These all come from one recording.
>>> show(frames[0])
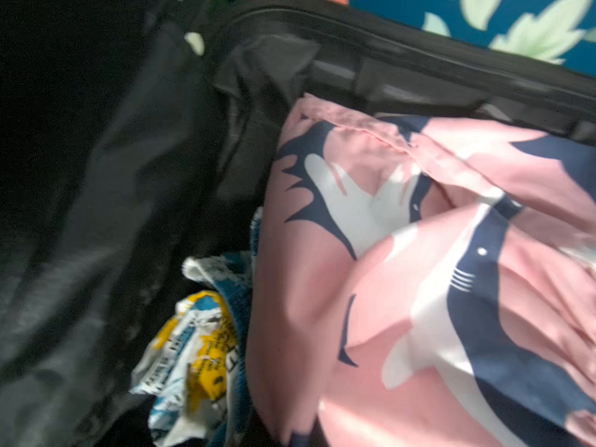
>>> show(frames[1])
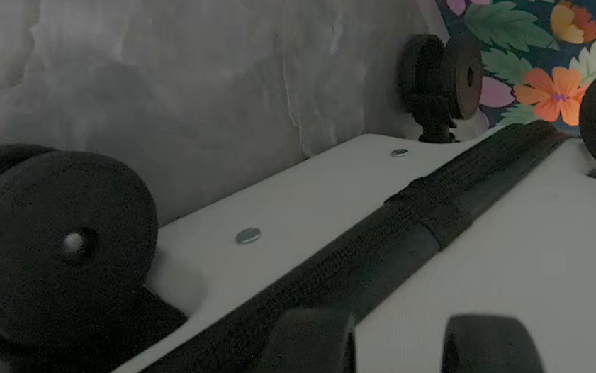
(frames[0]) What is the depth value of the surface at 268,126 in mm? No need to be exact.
201 millimetres

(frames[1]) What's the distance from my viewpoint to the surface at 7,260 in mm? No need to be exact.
164 millimetres

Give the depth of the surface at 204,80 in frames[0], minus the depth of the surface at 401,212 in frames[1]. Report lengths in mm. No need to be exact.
-33 millimetres

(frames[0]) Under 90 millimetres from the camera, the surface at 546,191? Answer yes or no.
no

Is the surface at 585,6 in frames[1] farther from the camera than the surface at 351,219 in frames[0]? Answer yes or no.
yes

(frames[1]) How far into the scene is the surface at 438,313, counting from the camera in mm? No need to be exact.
150 millimetres

